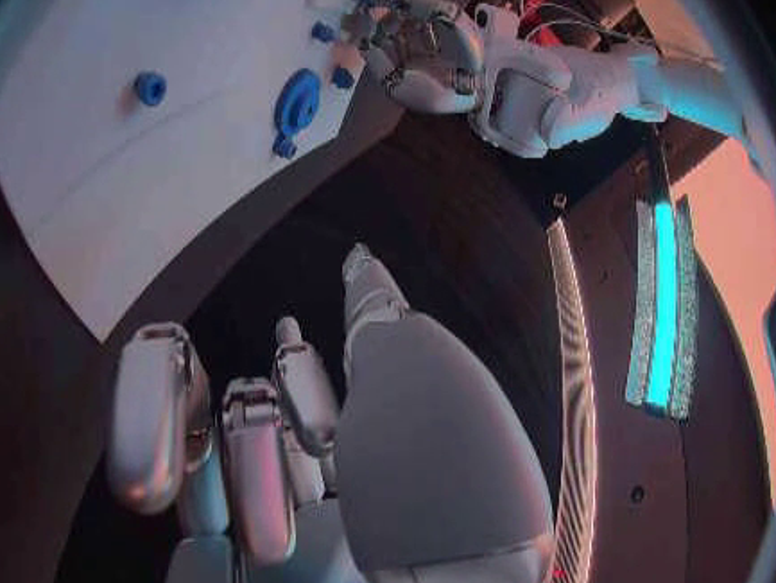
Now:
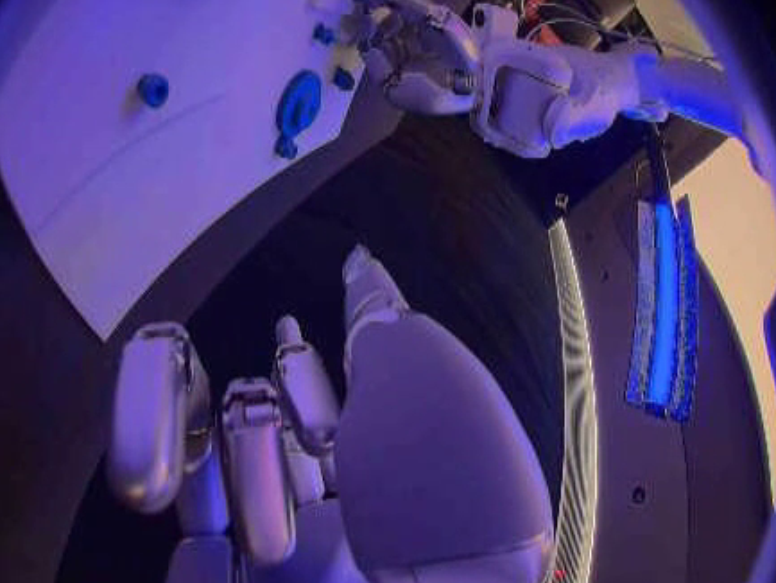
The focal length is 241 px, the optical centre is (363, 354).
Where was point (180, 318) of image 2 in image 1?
[179, 318]
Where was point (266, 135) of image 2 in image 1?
[264, 134]
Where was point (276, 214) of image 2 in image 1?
[275, 214]
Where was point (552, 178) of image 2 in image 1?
[551, 179]
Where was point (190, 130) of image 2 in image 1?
[188, 128]
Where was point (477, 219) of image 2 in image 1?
[476, 220]
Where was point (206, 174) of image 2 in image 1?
[205, 174]
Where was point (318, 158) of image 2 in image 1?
[316, 158]
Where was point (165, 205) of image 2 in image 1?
[163, 204]
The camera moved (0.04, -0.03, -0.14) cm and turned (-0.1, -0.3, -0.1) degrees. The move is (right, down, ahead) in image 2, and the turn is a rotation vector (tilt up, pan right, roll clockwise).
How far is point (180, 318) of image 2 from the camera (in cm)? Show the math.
In image 1: (179, 318)
Lens distortion: too large to triangulate
Depth by eye ≈ 24.4 cm
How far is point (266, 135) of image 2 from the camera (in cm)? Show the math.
In image 1: (264, 134)
Lens distortion: too large to triangulate
Depth by eye ≈ 19.3 cm
